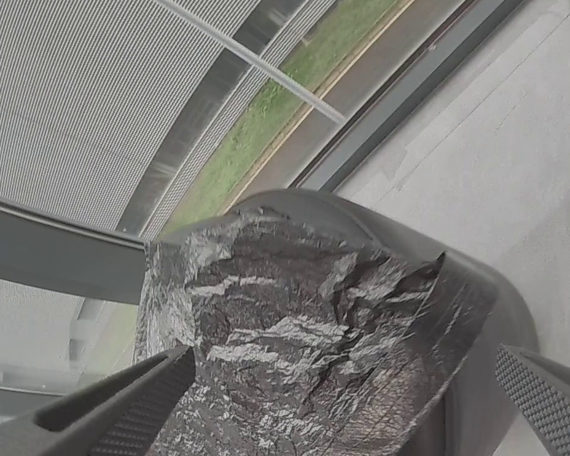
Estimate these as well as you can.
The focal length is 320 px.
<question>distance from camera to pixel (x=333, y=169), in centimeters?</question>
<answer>77.7 cm or so.</answer>
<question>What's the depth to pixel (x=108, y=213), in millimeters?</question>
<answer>Roughly 811 mm from the viewpoint.</answer>
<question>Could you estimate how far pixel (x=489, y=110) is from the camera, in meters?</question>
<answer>Roughly 0.540 m from the viewpoint.</answer>
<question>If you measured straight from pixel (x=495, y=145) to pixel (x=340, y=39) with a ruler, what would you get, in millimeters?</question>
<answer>It's about 409 mm.</answer>
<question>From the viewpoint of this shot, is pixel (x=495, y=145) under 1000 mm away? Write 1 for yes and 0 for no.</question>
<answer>1</answer>
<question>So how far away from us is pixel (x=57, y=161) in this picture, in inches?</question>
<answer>Depth: 25.8 in.</answer>
